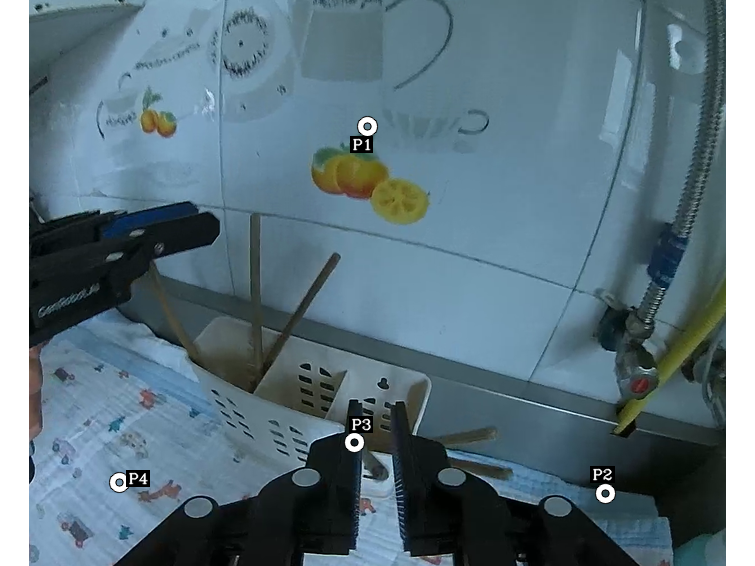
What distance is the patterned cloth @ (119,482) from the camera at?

Approx. 0.252 m

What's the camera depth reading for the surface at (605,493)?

Approx. 0.292 m

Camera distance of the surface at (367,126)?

Approx. 0.244 m

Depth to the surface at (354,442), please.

Approx. 0.090 m

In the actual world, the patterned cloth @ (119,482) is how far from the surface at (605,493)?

Approx. 0.566 m

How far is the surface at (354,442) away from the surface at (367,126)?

Approx. 0.225 m

